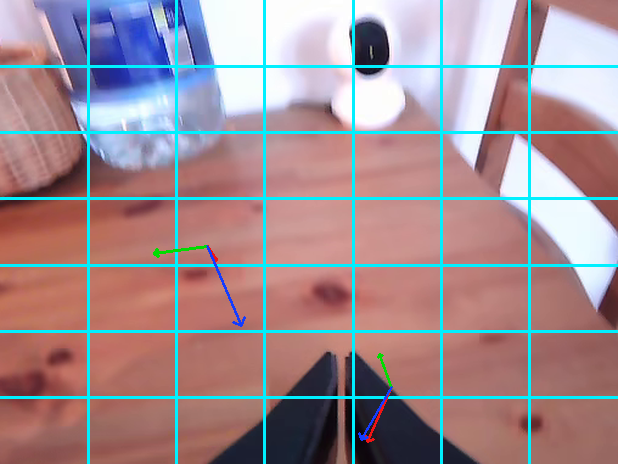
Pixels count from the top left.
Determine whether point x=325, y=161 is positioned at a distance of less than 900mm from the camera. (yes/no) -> yes
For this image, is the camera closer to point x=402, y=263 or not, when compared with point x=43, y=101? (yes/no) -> yes
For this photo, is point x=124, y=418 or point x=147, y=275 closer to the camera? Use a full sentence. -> Comparing how far point x=124, y=418 and point x=147, y=275 are from the camera, the nearer is point x=124, y=418.
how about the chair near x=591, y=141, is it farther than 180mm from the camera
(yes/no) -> yes
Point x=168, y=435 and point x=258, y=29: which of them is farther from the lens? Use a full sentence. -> Comparing point x=168, y=435 with point x=258, y=29, the object at greater depth is point x=258, y=29.
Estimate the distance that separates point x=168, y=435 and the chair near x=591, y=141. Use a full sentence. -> The 3D distance between point x=168, y=435 and the chair near x=591, y=141 comes to 388mm.
